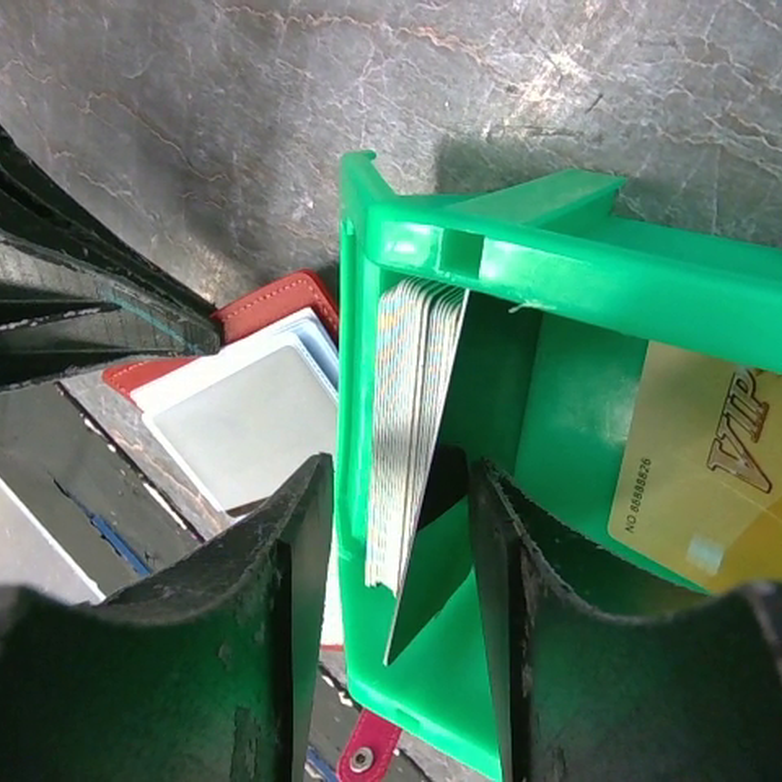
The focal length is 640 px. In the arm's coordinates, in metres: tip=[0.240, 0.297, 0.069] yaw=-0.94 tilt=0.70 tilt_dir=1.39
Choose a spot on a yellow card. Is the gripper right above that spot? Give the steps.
Yellow card: pixel (753, 468)
Where the gripper would land: (398, 468)
Offset right in the picture ≈ 0.072 m
Offset up in the picture ≈ 0.005 m
Picture right, in the arm's axes = (cos(yaw), sin(yaw)) = (cos(-0.94), sin(-0.94)) = (0.590, -0.808)
Picture up, in the arm's axes = (-sin(yaw), cos(yaw)) = (0.808, 0.590)
Move = offset right × picture right + offset up × picture up = 0.072 × (0.590, -0.808) + 0.005 × (0.808, 0.590) = (0.047, -0.055) m
Goal = tip + move = (0.240, 0.297) + (0.047, -0.055) = (0.287, 0.242) m
Length of the move = √(0.047² + (-0.055)²) = 0.072 m
Lined up (within 0.02 m)? 0.072 ≥ 0.02, so no
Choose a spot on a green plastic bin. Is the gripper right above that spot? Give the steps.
Green plastic bin: pixel (575, 284)
Where the gripper would land: (398, 468)
Offset right in the picture ≈ 0.044 m
Offset up in the picture ≈ 0.053 m
Picture right, in the arm's axes = (cos(yaw), sin(yaw)) = (cos(-0.94), sin(-0.94)) = (0.590, -0.808)
Picture up, in the arm's axes = (-sin(yaw), cos(yaw)) = (0.808, 0.590)
Move = offset right × picture right + offset up × picture up = 0.044 × (0.590, -0.808) + 0.053 × (0.808, 0.590) = (0.069, -0.004) m
Goal = tip + move = (0.240, 0.297) + (0.069, -0.004) = (0.309, 0.293) m
Length of the move = √(0.069² + (-0.004)²) = 0.069 m
Lined up (within 0.02 m)? 0.069 ≥ 0.02, so no
